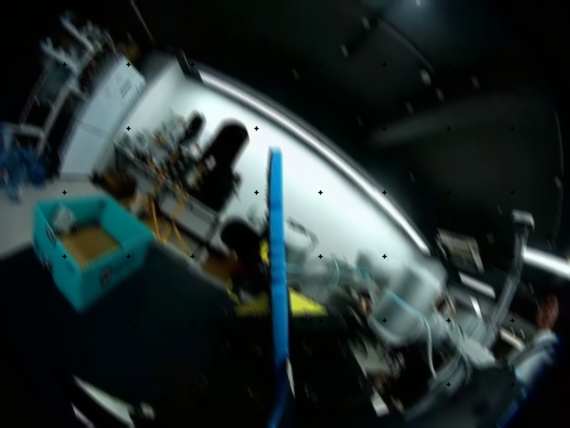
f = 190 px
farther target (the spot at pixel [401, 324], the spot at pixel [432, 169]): the spot at pixel [432, 169]
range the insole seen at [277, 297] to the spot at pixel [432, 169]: 11.7 feet
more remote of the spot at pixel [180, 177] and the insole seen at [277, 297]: the spot at pixel [180, 177]
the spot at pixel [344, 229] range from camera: 11.4 feet
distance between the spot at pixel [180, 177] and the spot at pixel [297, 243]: 8.4 feet
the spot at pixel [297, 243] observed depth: 1.8 feet
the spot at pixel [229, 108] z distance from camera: 9.6 feet
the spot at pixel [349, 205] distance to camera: 11.3 feet
